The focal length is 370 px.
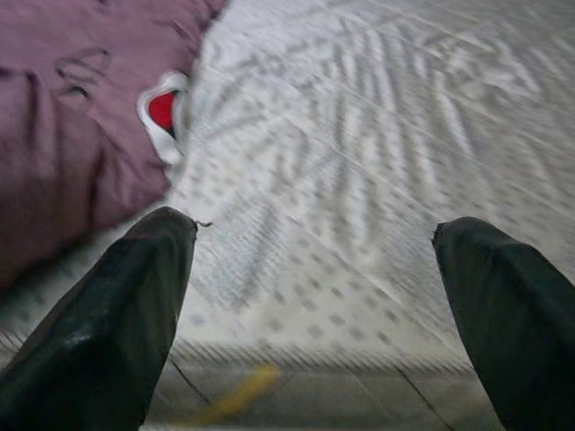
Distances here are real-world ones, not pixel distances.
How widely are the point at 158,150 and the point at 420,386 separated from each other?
0.283 metres

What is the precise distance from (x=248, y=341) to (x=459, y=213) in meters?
0.229

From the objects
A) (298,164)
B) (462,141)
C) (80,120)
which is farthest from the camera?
(462,141)

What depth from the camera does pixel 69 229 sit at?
0.826 feet

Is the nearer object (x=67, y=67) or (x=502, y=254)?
(x=502, y=254)

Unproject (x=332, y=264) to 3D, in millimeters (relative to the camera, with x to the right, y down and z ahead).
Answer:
(35, 41, 292)

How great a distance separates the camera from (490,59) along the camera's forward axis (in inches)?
22.27

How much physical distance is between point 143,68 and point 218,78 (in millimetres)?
100

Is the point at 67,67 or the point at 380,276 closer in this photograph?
the point at 380,276

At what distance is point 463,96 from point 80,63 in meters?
0.464

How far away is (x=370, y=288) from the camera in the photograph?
28.0cm

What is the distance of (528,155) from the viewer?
1.353 feet

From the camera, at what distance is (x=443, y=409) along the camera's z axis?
0.249 metres

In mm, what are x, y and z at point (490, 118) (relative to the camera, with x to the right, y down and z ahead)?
(252, -120, 456)

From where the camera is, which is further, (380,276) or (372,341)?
(380,276)

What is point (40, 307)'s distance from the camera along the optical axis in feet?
0.799

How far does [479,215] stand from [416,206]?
0.197 feet

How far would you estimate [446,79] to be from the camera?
1.676ft

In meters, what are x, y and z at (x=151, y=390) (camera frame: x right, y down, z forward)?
(-0.029, 0.037, 0.075)

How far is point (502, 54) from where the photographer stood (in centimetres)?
58.5

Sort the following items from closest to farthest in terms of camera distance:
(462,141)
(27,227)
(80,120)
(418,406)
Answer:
(27,227) → (418,406) → (80,120) → (462,141)

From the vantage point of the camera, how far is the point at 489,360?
7.7 centimetres

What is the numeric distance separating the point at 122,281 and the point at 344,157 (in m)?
0.339
